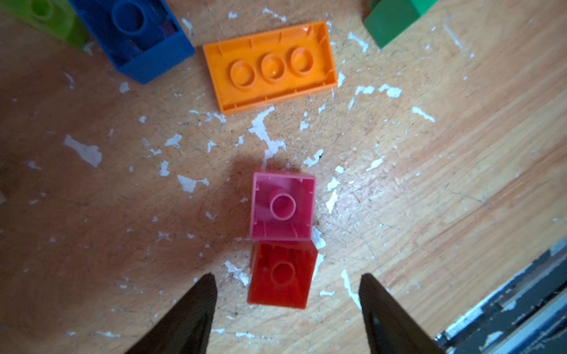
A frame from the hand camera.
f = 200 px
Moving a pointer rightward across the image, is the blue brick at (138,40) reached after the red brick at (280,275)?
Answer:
No
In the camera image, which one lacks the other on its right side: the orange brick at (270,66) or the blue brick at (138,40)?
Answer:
The orange brick
